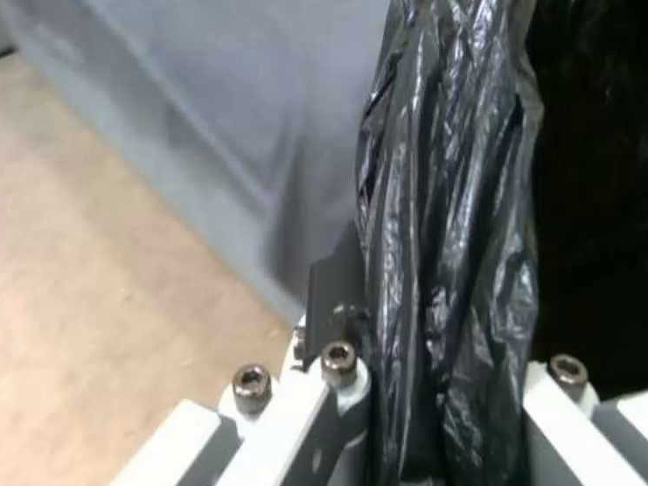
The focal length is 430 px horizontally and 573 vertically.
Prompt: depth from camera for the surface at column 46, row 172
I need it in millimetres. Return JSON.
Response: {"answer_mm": 923}

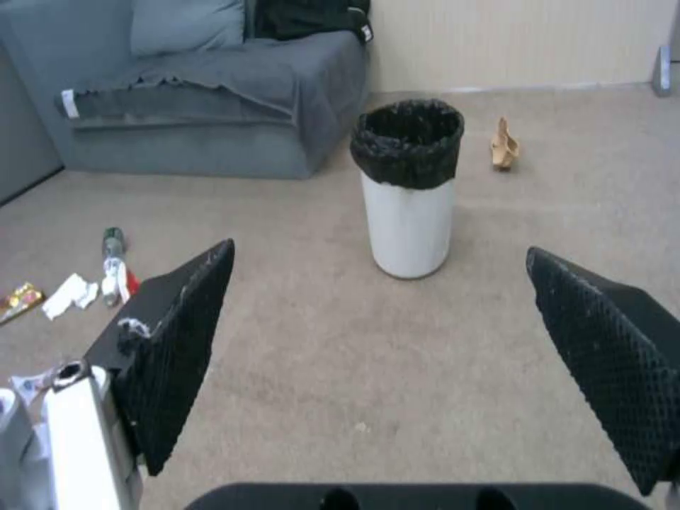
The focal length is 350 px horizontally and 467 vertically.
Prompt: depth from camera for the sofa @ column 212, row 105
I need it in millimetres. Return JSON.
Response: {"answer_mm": 1225}

